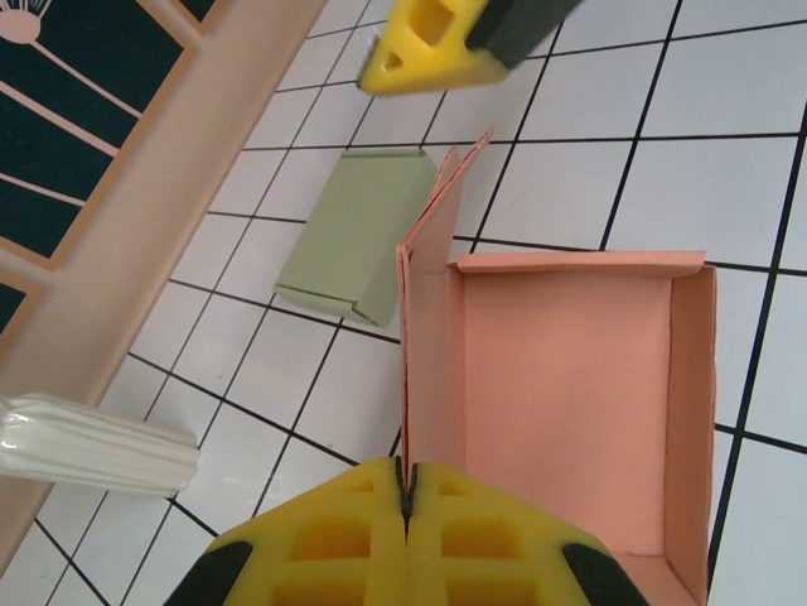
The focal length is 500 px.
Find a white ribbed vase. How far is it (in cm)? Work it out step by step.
Location: (95, 442)
Edge pixels: (91, 486), (102, 412)
Size in pixels = √((102 − 91)² + (486 − 412)²) = 75 px
Real size ≈ 5.7 cm
Distance = focal length × real size / size in pixels = 500 × 5.7 / 75 = 38.0 cm
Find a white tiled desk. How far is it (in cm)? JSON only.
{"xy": [744, 190], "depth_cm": 31.7}
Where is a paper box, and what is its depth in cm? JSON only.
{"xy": [568, 404], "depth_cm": 23.0}
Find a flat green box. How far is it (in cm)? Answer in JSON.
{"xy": [357, 236], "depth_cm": 42.1}
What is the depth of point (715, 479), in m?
0.261
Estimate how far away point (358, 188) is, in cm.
44.6
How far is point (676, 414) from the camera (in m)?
0.214
